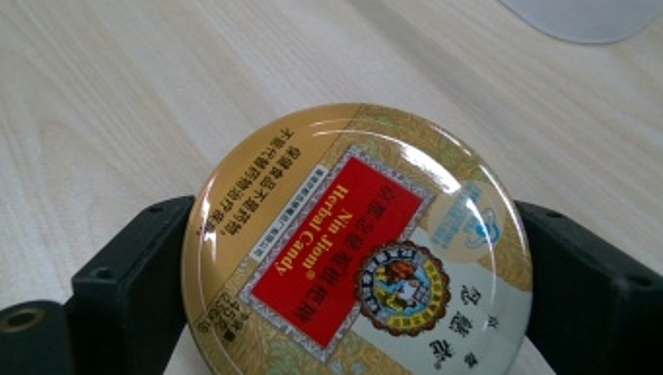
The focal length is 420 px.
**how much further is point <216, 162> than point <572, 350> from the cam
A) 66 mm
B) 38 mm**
A

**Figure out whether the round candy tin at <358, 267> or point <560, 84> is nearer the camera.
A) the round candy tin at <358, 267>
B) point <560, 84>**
A

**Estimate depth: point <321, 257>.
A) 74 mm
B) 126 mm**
A

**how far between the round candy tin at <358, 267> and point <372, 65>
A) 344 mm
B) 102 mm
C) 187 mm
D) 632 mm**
B

